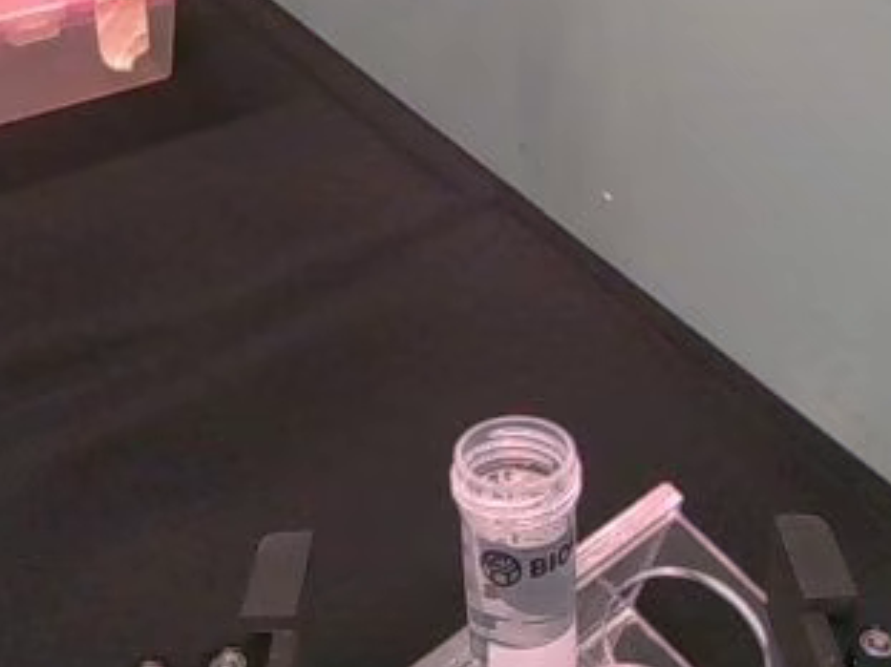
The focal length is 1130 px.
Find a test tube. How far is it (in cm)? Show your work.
Position in the image: (514, 465)
Edge pixels: (468, 604), (574, 604)
Span in the image = 574 − 468 = 106 px
True span ≈ 1.5 cm
Distance = focal length × true span ÷ span in the image = 1130 × 1.5 ÷ 106 = 16.0 cm
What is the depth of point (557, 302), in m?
0.363
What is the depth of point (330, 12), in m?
1.063
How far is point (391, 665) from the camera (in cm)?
25.7
